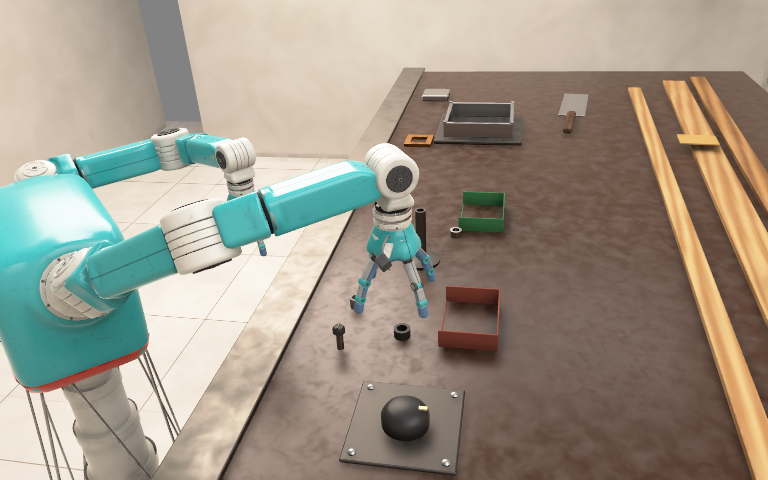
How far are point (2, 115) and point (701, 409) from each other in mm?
3970

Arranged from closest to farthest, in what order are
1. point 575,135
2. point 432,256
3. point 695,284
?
point 695,284
point 432,256
point 575,135

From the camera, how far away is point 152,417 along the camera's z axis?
2.44 meters

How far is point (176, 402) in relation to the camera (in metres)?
2.50

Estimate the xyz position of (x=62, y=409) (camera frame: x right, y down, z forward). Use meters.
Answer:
(-1.276, 0.673, 2.498)

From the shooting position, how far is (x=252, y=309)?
3.04m

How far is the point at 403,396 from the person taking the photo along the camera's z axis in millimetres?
1197

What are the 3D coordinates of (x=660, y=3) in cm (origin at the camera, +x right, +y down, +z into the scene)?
(166.1, -142.1, 378.2)

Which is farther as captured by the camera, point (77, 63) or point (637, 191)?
point (77, 63)

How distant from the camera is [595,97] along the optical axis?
290.4 centimetres

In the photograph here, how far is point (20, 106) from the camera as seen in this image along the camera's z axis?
3867 millimetres

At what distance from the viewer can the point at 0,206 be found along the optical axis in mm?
1245

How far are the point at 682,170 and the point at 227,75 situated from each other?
131.14 inches

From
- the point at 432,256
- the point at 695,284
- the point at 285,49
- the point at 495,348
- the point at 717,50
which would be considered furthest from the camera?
the point at 285,49

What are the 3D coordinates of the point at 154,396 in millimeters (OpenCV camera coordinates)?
(-925, 631, 2538)

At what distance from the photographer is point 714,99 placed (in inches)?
107.79

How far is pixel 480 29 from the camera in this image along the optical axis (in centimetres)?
404.6

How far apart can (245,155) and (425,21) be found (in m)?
3.03

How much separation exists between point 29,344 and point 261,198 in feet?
1.92

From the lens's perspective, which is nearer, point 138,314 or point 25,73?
point 138,314

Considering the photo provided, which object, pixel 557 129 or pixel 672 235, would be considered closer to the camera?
pixel 672 235

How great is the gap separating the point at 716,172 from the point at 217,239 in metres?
1.81

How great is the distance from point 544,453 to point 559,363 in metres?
0.25
